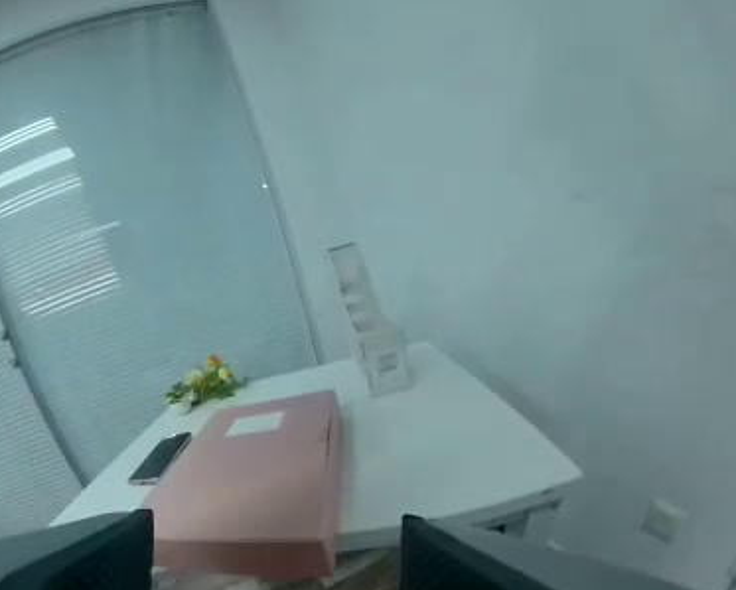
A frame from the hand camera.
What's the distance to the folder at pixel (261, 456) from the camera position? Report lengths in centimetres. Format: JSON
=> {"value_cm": 32.7}
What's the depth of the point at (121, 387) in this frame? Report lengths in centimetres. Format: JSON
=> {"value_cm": 76.7}
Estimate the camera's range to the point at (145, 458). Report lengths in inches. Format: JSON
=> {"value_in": 17.0}
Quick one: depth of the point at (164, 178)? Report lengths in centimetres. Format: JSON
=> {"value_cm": 92.0}
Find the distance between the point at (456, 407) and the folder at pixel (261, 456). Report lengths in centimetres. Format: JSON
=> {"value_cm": 32.5}
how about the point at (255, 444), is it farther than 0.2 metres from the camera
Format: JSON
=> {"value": true}
